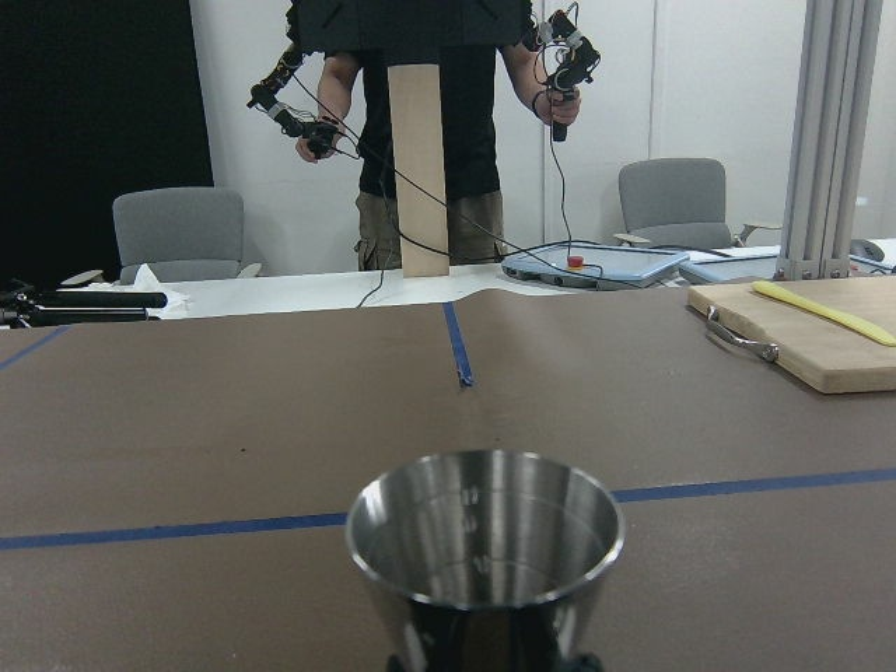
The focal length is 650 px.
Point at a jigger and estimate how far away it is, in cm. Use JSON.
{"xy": [483, 548], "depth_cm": 21.1}
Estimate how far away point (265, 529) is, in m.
0.32
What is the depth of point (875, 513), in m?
0.30
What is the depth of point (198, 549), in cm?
30.4
